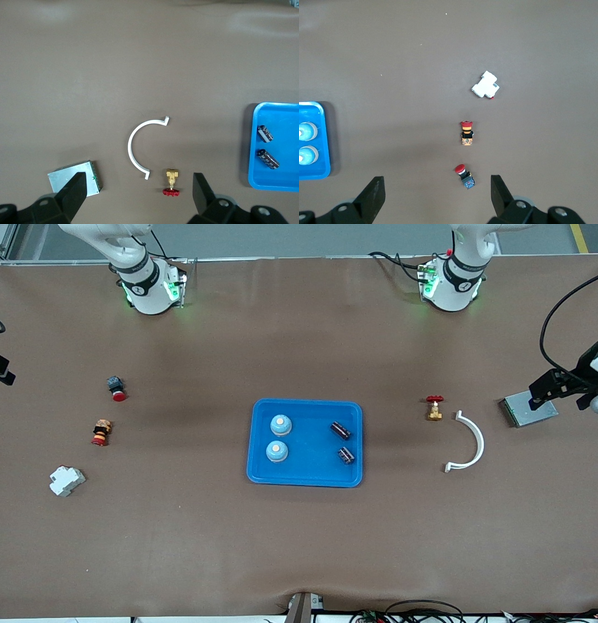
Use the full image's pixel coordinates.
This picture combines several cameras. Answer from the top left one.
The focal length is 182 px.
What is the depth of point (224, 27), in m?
0.551
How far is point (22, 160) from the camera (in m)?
0.559
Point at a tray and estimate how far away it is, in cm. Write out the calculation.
Position in the image: (280, 139)
Edges: (273, 103), (273, 190)
Size in pixels = 190 − 103 = 87 px
Real size ≈ 26.1 cm
Distance from the camera = focal length × real size ÷ size in pixels = 182 × 26.1 ÷ 87 = 54.6 cm
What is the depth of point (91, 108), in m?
0.557
